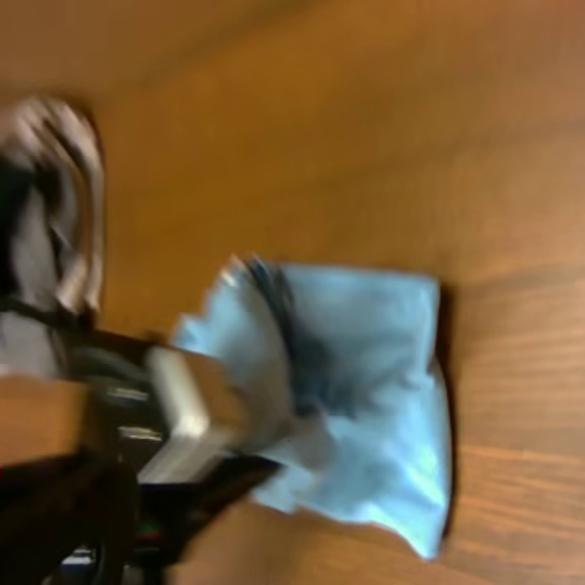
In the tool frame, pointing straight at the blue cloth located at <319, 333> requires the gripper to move down.
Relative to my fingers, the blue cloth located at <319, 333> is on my left.
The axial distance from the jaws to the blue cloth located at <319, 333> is 29 cm.
